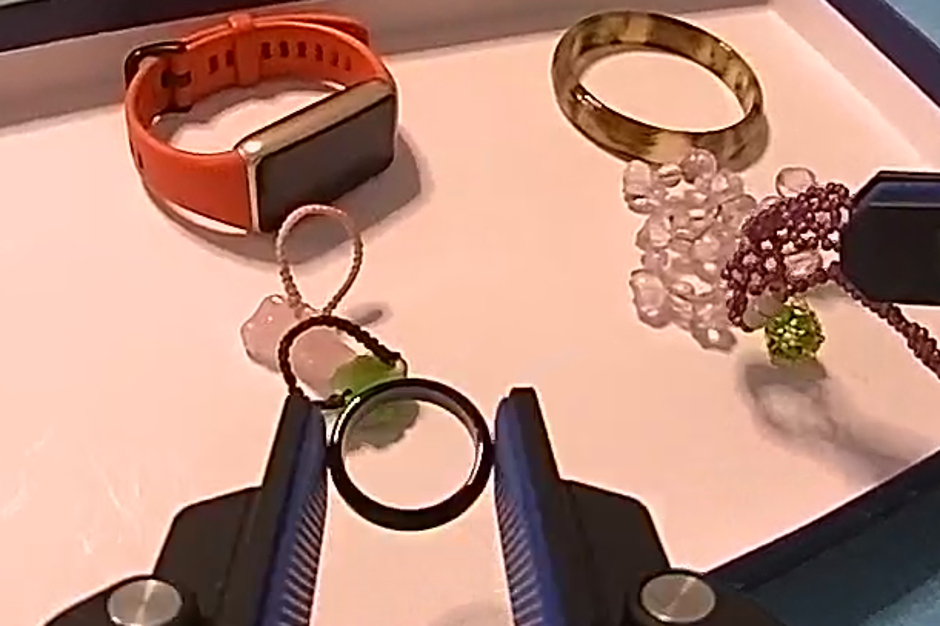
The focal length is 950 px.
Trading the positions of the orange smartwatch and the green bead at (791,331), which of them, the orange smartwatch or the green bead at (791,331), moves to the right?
The orange smartwatch

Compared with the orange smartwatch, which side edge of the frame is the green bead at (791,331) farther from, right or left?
Left

